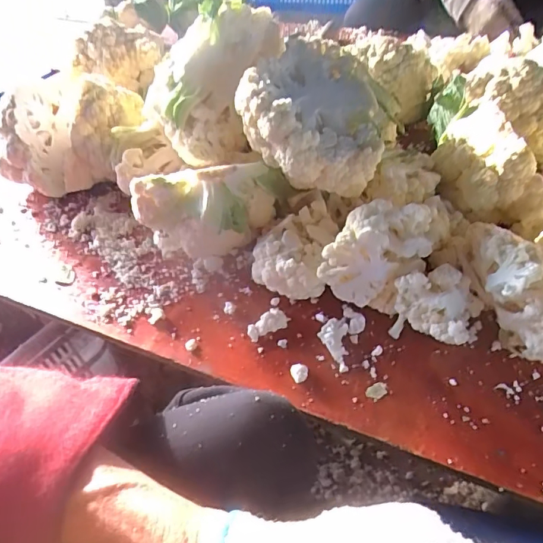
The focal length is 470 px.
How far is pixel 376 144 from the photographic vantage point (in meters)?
0.41

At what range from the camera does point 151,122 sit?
52.1cm

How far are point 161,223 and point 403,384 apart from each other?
0.900 ft

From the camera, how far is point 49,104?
24.15 inches

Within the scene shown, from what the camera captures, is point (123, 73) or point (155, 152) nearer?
point (155, 152)

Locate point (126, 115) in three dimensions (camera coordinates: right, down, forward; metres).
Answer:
(-0.194, -0.209, 0.625)

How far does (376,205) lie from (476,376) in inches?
6.56

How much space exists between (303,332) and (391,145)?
0.23 meters

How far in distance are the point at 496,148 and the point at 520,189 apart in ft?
0.15

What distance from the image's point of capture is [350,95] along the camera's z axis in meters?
0.45

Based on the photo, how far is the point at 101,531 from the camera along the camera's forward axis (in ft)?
0.65

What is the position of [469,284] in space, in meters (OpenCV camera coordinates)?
(0.174, 0.011, 0.409)

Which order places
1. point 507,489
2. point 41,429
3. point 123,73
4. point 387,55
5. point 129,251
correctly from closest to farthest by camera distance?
1. point 41,429
2. point 507,489
3. point 129,251
4. point 387,55
5. point 123,73

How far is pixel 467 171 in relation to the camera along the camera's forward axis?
0.46 metres

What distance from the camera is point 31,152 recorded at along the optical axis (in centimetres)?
55.7

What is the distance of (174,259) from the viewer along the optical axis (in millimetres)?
509

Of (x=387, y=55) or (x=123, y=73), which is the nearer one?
(x=387, y=55)

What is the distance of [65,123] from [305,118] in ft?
1.27

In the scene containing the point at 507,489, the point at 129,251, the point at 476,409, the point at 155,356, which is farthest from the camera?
the point at 129,251

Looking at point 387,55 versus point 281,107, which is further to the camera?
point 387,55

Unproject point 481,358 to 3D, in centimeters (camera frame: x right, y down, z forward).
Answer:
(18.1, 7.5, 40.3)

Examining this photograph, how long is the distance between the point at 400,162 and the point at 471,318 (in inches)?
7.26

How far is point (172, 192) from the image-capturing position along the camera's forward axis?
454 mm
